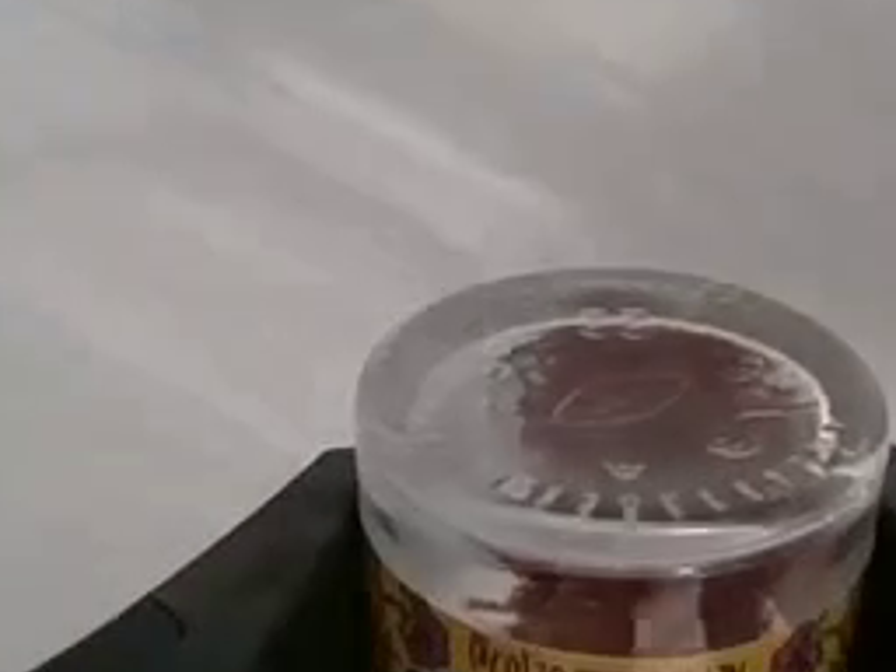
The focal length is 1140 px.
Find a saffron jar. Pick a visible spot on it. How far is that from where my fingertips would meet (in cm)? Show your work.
Where the fingertips would meet: at (610, 496), depth ≈ 10.9 cm
Saffron jar: at (614, 586), depth ≈ 7.2 cm
Ahead = object depth - fingertip depth = 7.2 - 10.9 = -3.7 cm
Right of the fingertips ≈ -0.3 cm
Down from the fingertips ≈ -0.1 cm
Straight-line distance = sqrt(ahead^2 + right^2 + down^2) = sqrt((-3.7)^2 + (-0.3)^2 + (-0.1)^2) = 3.7 cm
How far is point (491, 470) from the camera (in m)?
0.08
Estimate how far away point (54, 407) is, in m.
0.23
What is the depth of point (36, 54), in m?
0.21
